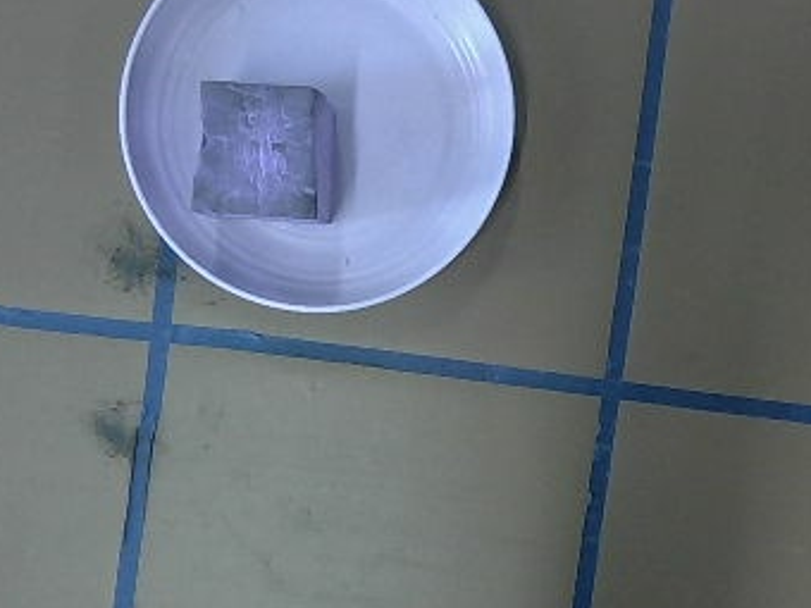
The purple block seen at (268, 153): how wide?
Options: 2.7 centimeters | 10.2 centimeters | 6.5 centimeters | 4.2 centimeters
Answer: 6.5 centimeters
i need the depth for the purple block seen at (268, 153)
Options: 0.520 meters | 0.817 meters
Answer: 0.520 meters
